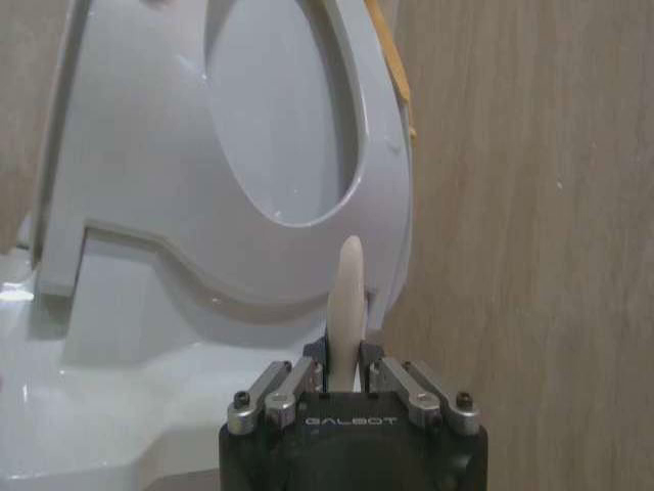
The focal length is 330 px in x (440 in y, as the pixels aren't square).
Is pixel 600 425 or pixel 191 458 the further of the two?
pixel 600 425

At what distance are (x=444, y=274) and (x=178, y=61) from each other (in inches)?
24.19

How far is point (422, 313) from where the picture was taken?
0.75 metres

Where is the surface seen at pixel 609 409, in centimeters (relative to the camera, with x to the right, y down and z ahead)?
(41.5, 17.9, 47.6)

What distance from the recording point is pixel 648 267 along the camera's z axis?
1.541ft

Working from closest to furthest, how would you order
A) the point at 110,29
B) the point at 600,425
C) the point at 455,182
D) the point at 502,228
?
the point at 110,29
the point at 600,425
the point at 502,228
the point at 455,182

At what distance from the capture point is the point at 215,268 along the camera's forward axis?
31.4 cm

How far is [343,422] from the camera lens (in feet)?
0.40

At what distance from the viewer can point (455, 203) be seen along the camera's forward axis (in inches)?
28.90

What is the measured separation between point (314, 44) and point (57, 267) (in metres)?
0.37

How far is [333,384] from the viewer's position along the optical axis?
0.609 ft

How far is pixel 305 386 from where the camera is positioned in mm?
146

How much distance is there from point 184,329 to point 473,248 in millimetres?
578

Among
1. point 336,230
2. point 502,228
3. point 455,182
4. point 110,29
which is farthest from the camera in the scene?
point 455,182

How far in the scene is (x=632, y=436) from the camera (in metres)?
0.45

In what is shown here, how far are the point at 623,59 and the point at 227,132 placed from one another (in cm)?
63.8

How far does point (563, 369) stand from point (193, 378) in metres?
0.56

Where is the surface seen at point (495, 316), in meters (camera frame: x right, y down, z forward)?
(0.321, 0.099, 0.626)

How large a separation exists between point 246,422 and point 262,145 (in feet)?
1.04

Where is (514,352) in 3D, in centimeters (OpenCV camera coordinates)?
(33.8, 14.2, 58.9)

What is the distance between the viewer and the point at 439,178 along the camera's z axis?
77.8cm

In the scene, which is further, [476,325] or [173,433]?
[476,325]
